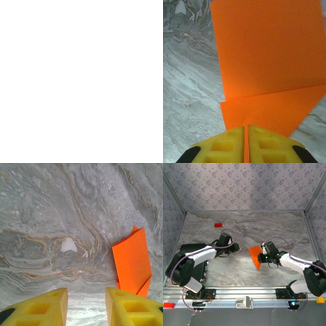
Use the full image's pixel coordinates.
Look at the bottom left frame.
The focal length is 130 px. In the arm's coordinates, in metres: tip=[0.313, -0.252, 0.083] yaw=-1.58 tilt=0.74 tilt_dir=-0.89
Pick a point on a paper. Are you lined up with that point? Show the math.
Paper: at (132, 261)
Spot straight below the gripper: (50, 276)
Error right in the picture ≈ 0.136 m
Error up in the picture ≈ 0.006 m
Picture right, in the arm's axes = (cos(yaw), sin(yaw)) = (cos(-1.58), sin(-1.58)) = (-0.009, -1.000)
Picture up, in the arm's axes = (-sin(yaw), cos(yaw)) = (1.000, -0.009)
Move = error right × picture right + error up × picture up = 0.136 × (-0.009, -1.000) + 0.006 × (1.000, -0.009) = (0.005, -0.136) m
Target = tip + move = (0.313, -0.252) + (0.005, -0.136) = (0.318, -0.388) m
Distance to move = √(0.005² + (-0.136)²) = 0.136 m
Lined up (within 0.02 m)? 0.136 ≥ 0.02, so no
